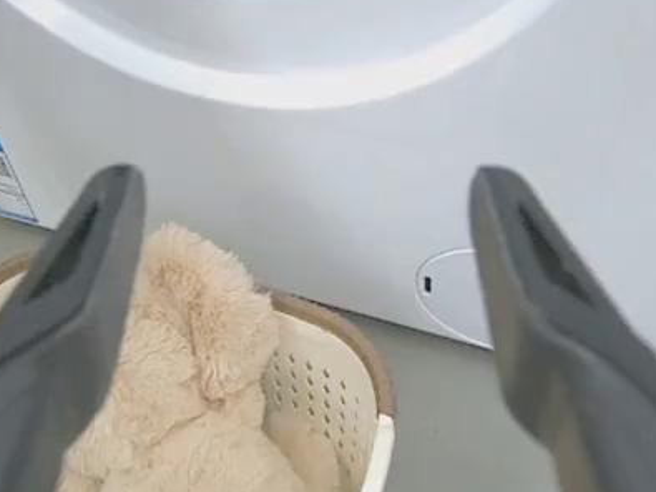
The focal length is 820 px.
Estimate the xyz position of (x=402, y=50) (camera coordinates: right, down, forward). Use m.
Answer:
(0.044, -0.115, 0.470)

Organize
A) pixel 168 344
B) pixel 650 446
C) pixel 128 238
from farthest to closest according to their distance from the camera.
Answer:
1. pixel 168 344
2. pixel 128 238
3. pixel 650 446

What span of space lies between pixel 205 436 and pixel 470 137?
0.782ft

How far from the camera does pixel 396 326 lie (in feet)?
2.247

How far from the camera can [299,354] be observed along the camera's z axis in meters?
0.532

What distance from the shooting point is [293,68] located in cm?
51.0

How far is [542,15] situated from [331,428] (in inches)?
11.13

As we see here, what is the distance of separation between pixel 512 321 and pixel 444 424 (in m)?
0.556

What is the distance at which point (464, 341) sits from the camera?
0.647 meters

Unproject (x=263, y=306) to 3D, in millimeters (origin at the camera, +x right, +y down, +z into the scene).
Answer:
(-40, 35, 506)

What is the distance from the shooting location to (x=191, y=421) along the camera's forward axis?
0.506 meters

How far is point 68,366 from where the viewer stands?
0.083m

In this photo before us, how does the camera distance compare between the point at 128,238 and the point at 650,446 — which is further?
the point at 128,238

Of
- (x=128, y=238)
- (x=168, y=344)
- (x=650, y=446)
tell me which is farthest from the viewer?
(x=168, y=344)

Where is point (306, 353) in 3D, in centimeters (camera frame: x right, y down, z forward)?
(-1.4, 6.6, 52.8)

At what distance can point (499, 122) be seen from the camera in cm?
46.5

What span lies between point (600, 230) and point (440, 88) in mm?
134

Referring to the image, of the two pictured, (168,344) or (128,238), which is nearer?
(128,238)

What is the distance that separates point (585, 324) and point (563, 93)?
374mm

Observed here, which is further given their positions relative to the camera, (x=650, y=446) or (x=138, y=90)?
(x=138, y=90)

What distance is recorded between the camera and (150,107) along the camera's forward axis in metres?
0.563

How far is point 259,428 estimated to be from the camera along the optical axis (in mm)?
542

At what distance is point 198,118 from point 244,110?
4.1 cm
